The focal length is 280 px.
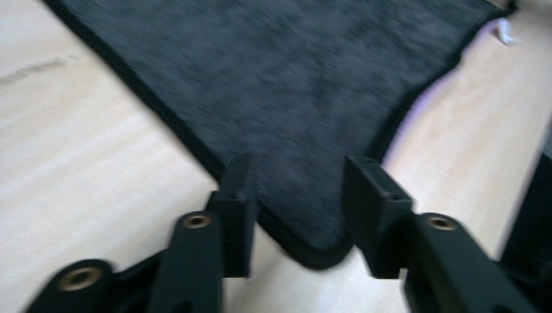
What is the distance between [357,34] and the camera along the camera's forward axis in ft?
0.813

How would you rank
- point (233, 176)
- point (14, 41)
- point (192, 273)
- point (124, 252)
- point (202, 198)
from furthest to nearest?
point (14, 41)
point (202, 198)
point (124, 252)
point (233, 176)
point (192, 273)

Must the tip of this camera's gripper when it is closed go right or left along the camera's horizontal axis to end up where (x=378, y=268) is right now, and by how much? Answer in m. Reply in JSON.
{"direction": "right", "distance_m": 0.018}

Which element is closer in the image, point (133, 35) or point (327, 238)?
point (327, 238)

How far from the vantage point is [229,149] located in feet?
0.552

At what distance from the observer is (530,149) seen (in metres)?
0.221

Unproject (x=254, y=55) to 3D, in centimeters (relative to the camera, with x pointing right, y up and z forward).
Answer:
(-1.6, 7.5, 21.0)

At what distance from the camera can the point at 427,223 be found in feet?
0.220

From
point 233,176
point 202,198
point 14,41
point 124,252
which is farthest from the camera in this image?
point 14,41

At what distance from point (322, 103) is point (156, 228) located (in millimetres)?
132

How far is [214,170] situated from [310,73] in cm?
10.6

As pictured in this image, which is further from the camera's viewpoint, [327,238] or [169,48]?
[169,48]

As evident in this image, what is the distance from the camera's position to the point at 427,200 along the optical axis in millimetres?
178

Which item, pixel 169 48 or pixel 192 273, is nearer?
pixel 192 273

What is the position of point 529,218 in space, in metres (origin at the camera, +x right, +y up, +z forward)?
(0.168, -0.041, 0.186)

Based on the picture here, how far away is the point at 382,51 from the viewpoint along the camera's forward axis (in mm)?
244

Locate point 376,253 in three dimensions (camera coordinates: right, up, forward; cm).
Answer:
(2.7, -2.6, 7.6)

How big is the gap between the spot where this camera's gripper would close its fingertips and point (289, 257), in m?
0.053

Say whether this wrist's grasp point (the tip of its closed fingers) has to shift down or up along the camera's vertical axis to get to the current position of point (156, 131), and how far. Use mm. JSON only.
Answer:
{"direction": "up", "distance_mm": 22}

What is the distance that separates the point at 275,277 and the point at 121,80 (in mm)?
151

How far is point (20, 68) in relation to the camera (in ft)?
0.553

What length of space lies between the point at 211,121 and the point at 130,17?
108mm

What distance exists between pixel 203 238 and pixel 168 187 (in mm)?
97

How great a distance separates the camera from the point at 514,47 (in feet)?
0.986

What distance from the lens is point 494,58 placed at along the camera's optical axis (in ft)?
0.925

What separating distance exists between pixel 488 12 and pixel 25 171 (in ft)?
1.469

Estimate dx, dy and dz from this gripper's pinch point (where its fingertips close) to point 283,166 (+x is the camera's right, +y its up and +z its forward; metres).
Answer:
(-0.005, 0.002, 0.057)
